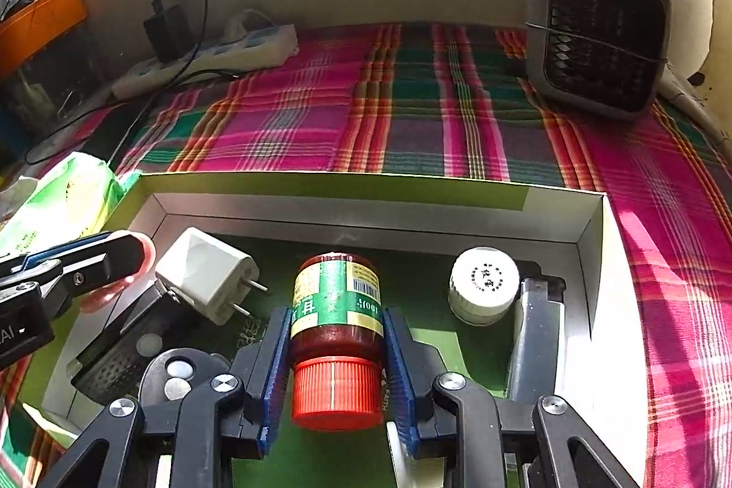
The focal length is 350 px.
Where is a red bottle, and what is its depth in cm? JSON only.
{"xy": [337, 350], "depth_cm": 9.6}
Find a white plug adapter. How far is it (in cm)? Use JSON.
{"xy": [203, 270], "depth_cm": 14.4}
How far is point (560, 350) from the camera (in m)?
0.104
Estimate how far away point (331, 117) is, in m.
0.244
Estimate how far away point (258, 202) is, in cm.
17.3
